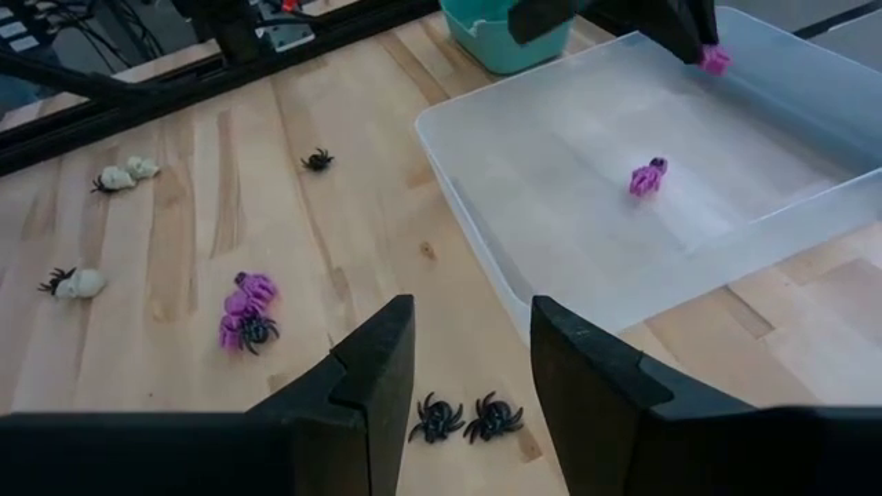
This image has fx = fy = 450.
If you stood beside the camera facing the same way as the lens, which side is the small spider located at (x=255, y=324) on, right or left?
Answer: left
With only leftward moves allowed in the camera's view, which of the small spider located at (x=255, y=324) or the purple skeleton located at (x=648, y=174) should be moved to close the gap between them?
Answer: the purple skeleton
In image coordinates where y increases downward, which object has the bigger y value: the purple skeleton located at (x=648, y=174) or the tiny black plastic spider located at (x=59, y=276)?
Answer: the tiny black plastic spider
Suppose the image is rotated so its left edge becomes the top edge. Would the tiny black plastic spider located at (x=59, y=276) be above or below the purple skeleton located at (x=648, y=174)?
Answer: above
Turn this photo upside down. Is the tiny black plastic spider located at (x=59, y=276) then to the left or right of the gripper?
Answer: right
